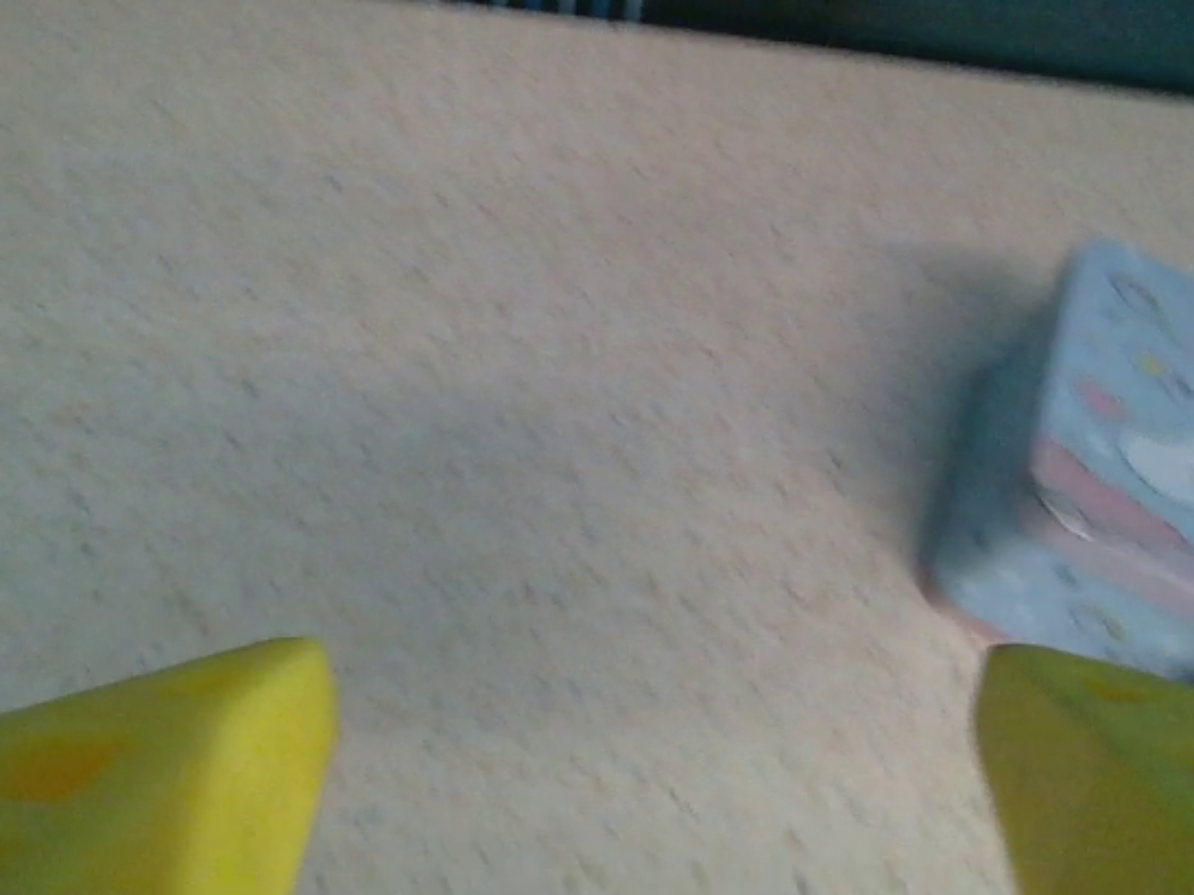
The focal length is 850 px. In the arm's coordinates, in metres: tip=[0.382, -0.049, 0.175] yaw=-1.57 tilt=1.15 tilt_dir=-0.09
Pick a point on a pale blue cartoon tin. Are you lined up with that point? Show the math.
Pale blue cartoon tin: pixel (1142, 496)
Spot straight below the gripper: (525, 886)
Gap right in the image ≈ 0.158 m
Gap up in the image ≈ 0.091 m
Image right, in the arm's axes = (cos(yaw), sin(yaw)) = (cos(-1.57), sin(-1.57)) = (0.001, -1.000)
Image up, in the arm's axes = (-sin(yaw), cos(yaw)) = (1.000, 0.001)
Move = gap right · image right + gap up · image up = 0.158 · (0.001, -1.000) + 0.091 · (1.000, 0.001) = (0.091, -0.158) m
New position = tip + move = (0.382, -0.049) + (0.091, -0.158) = (0.473, -0.207) m
Distance to move = √(0.091² + (-0.158)²) = 0.182 m
Lined up (within 0.02 m)? 0.182 ≥ 0.02, so no
